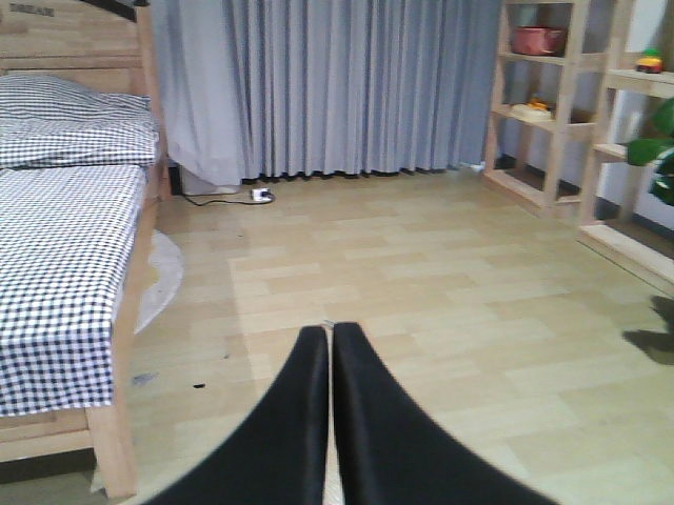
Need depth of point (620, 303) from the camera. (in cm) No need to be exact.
Relative to the camera, point (620, 303) sits at a depth of 201 centimeters.

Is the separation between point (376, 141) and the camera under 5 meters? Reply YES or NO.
YES.

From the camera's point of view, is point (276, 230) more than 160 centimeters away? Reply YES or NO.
YES.

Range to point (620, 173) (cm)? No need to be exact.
The z-distance from the camera to point (620, 173) is 262 centimeters.

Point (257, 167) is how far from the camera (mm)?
The camera is separated from point (257, 167) by 3281 millimeters.

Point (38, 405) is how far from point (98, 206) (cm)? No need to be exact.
The segment joining point (98, 206) and point (38, 405) has a length of 64 centimeters.

